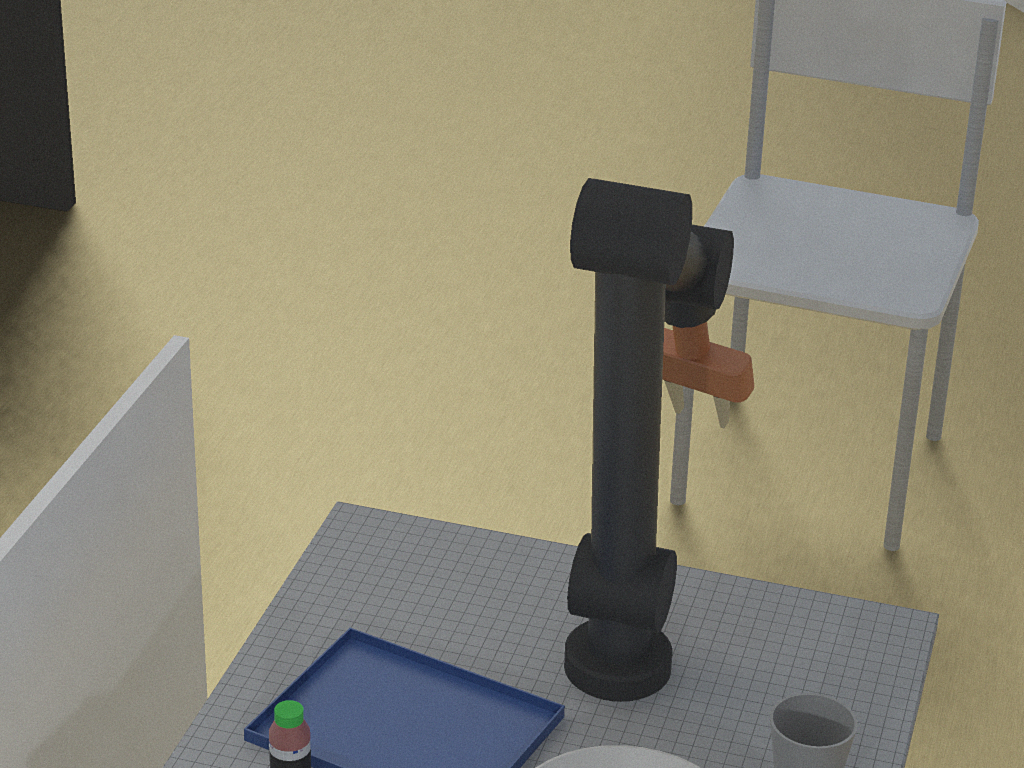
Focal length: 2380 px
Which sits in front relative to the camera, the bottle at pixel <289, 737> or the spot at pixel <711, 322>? the bottle at pixel <289, 737>
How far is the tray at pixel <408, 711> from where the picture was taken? approximately 8.6 feet
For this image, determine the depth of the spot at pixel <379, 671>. approximately 8.8 feet
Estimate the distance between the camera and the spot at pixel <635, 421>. approximately 8.0 feet
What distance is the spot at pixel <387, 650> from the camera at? approximately 8.9 feet
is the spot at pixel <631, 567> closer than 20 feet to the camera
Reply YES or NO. YES
